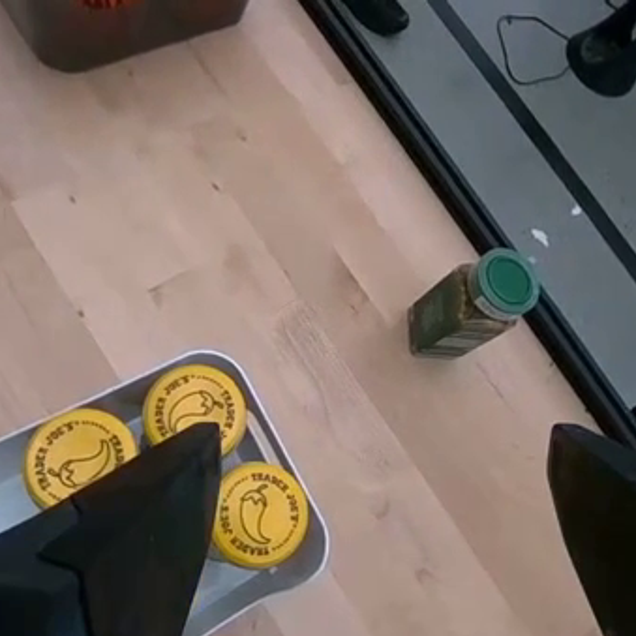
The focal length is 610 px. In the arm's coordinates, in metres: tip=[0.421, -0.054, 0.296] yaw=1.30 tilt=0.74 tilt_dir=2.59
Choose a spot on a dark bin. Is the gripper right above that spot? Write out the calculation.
Dark bin: at (81, 34)
Going straight down, the gripper lands at: (251, 517)
Error right in the picture: about -0.126 m
Error up in the picture: about 0.328 m
Picture right, in the arm's axes = (cos(yaw), sin(yaw)) = (cos(1.30), sin(1.30)) = (0.267, 0.964)
Picture up, in the arm's axes = (-sin(yaw), cos(yaw)) = (-0.964, 0.267)
Move = error right * picture right + error up * picture up = -0.126 * (0.267, 0.964) + 0.328 * (-0.964, 0.267) = (-0.350, -0.034) m
New position = tip + move = (0.421, -0.054) + (-0.350, -0.034) = (0.071, -0.088) m
Length of the move = sqrt((-0.350)^2 + (-0.034)^2) = 0.352 m
Lined up (within 0.02 m)? 0.352 >= 0.02, so no
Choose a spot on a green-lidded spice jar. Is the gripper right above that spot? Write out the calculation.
Green-lidded spice jar: at (477, 302)
Going straight down, the gripper lands at: (251, 517)
Error right in the picture: about 0.138 m
Error up in the picture: about 0.134 m
Picture right, in the arm's axes = (cos(yaw), sin(yaw)) = (cos(1.30), sin(1.30)) = (0.267, 0.964)
Picture up, in the arm's axes = (-sin(yaw), cos(yaw)) = (-0.964, 0.267)
Move = error right * picture right + error up * picture up = 0.138 * (0.267, 0.964) + 0.134 * (-0.964, 0.267) = (-0.092, 0.169) m
New position = tip + move = (0.421, -0.054) + (-0.092, 0.169) = (0.329, 0.115) m
Length of the move = sqrt((-0.092)^2 + 0.169^2) = 0.192 m
Lined up (within 0.02 m)? 0.192 >= 0.02, so no
